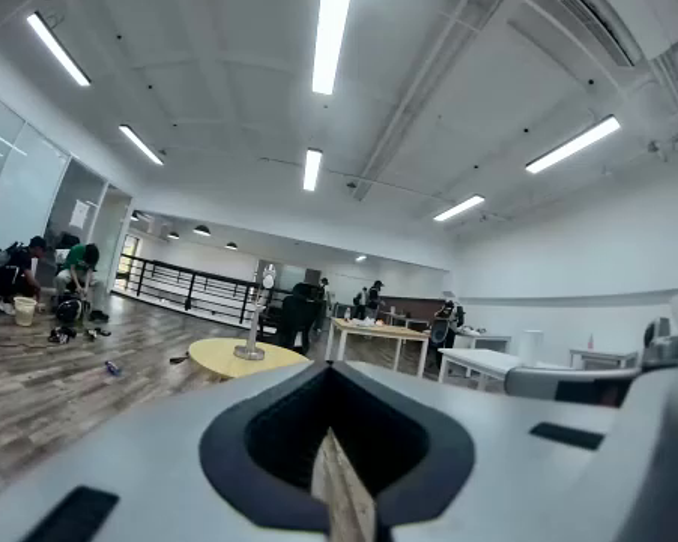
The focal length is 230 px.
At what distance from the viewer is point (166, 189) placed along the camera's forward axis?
14.372 feet

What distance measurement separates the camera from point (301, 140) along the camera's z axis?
3.656m

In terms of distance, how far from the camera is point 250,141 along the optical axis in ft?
12.636

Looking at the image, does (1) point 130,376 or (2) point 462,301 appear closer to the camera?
(1) point 130,376

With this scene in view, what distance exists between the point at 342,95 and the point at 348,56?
0.629 metres

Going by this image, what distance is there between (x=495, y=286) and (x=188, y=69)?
668.4cm

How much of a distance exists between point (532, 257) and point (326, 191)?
4.465 metres

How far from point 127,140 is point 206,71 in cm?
288.6

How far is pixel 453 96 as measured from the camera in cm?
212.5

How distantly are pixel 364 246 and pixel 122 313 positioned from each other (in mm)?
4983

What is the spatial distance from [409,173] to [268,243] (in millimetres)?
3900

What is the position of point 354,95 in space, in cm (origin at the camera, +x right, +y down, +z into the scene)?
(22.9, -236.2, 253.3)

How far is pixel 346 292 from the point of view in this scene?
6168 millimetres

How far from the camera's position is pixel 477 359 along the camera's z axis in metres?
1.502

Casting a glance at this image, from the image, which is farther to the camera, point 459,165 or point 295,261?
point 295,261

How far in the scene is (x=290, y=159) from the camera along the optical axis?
4.301 metres

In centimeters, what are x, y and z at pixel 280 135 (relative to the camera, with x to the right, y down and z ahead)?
(-105.7, -245.4, 360.0)

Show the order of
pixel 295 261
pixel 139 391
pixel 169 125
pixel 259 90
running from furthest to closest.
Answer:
pixel 295 261 > pixel 169 125 > pixel 259 90 > pixel 139 391

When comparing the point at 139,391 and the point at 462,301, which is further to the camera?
the point at 462,301

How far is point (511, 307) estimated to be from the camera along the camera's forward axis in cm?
382.8

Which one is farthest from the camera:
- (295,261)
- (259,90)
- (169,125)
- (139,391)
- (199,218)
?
(295,261)

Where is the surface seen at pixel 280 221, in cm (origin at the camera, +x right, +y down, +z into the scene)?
(-130.5, -109.9, 484.9)

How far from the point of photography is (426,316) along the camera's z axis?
6314mm
